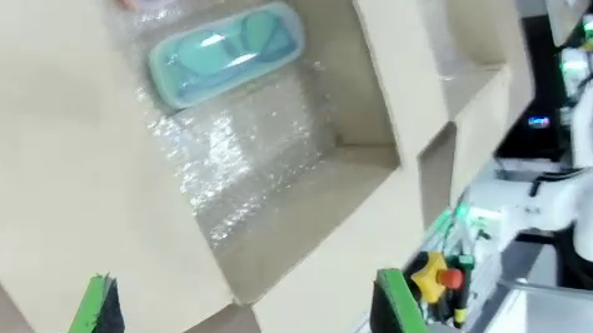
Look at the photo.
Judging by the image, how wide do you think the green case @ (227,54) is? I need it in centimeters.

6.1 centimetres

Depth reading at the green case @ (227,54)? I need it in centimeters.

38.7 centimetres

